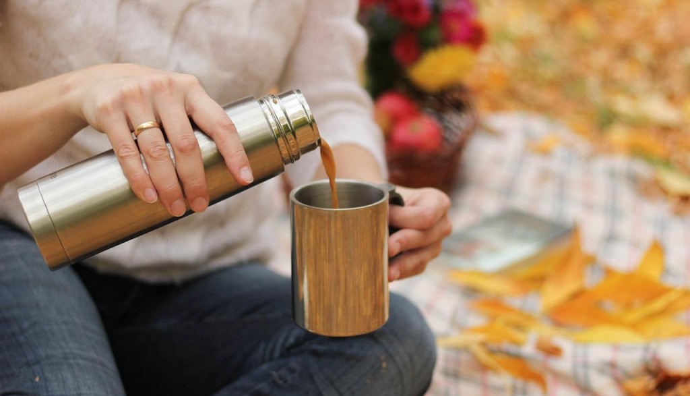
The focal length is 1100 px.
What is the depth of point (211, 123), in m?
0.76
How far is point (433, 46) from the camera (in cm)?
160.2
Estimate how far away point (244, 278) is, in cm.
102.8
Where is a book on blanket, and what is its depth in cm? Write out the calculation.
Pixel: (502, 241)
Edges: (438, 256), (571, 229)
Size in pixels = √((571 - 438)² + (256 - 229)²) = 136 px
Real size ≈ 17.8 cm
Depth = focal length × real size / size in pixels = 1100 × 17.8 / 136 = 144.0 cm
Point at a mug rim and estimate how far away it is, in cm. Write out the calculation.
Pixel: (337, 182)
Edges: (290, 195), (388, 192)
Size in pixels = √((388 - 290)² + (195 - 192)²) = 98 px
Real size ≈ 7.6 cm
Depth = focal length × real size / size in pixels = 1100 × 7.6 / 98 = 85.3 cm
